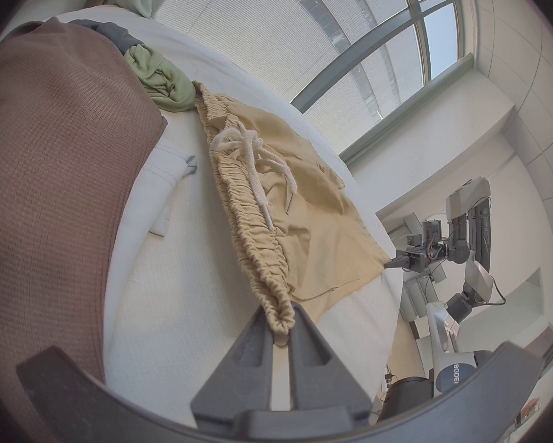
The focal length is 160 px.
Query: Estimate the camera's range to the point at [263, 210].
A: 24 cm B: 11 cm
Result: B
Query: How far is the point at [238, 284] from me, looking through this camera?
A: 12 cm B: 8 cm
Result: A
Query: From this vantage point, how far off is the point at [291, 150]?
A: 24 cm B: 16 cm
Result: A
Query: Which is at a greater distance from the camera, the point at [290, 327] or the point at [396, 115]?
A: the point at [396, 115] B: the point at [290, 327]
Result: A
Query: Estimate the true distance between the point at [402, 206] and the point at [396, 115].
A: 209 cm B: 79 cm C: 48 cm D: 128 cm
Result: D
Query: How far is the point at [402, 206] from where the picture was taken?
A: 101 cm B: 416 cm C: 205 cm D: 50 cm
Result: C
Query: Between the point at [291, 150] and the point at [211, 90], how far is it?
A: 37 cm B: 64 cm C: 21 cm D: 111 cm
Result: C
